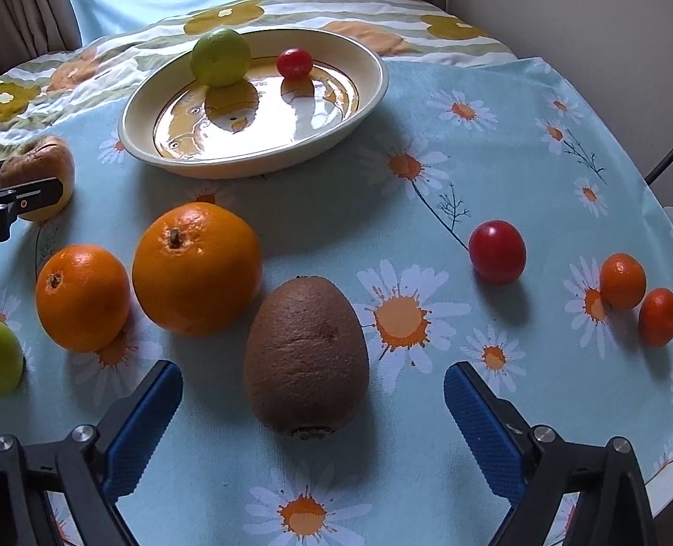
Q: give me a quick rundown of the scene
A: Various fruits are spread over a light blue cloth printed with white daisies, with a shallow dish behind them. Two dark gripper fingers with blue pads reach in from the bottom edge. Another patterned fabric with large flowers and wavy stripes is visible at the back.
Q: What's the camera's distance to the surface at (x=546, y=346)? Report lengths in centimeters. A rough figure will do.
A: Approximately 14 centimeters.
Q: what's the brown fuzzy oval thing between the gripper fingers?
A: A kiwi
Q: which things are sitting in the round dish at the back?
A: A green round fruit and a small red tomato-like fruit are in the dish.
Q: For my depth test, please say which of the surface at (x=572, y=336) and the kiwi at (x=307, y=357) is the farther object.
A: The surface at (x=572, y=336), by depth.
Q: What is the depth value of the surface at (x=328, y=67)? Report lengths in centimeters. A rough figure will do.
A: Maybe 24 centimeters.
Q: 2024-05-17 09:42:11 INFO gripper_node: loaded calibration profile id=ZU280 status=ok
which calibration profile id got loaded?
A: The loaded calibration profile id is ZU280.
